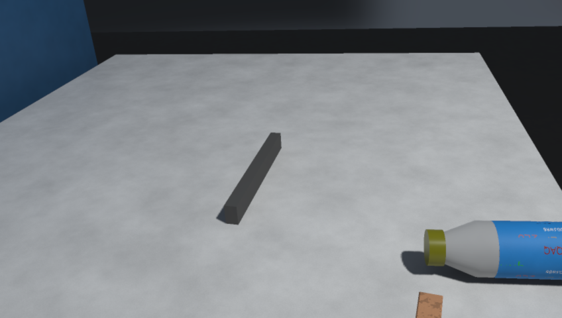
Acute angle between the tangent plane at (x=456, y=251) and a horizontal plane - 65 deg
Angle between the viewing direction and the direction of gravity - 63 deg
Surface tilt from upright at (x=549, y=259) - 19 deg
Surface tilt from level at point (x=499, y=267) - 86 deg
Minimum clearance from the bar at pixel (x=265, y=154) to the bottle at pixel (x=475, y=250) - 18.0 centimetres
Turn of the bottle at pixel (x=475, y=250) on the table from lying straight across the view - 6 deg
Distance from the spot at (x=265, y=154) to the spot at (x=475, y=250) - 27.5 centimetres
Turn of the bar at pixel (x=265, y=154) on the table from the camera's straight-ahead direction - 16 deg
